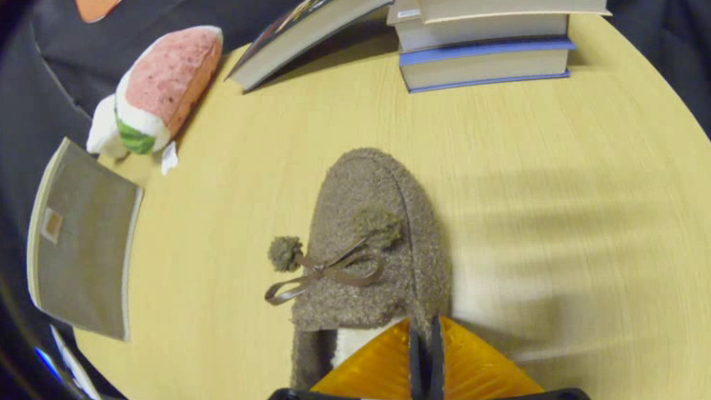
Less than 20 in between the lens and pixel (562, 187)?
yes
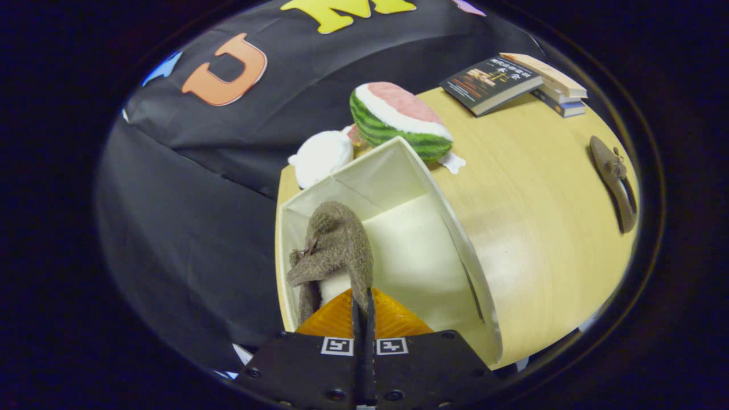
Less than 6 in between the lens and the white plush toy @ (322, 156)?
no
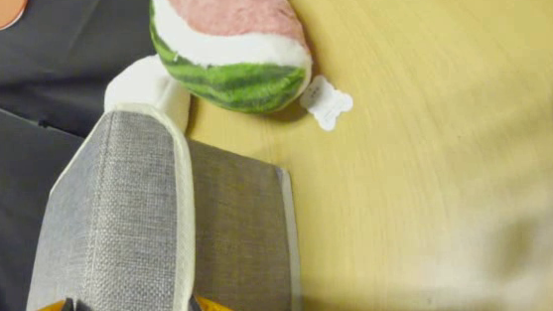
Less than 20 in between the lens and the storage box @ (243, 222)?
yes
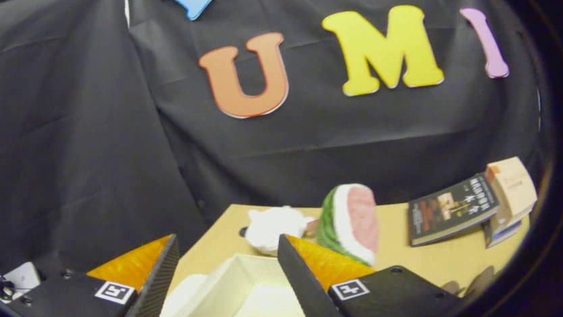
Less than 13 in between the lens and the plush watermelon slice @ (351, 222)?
no
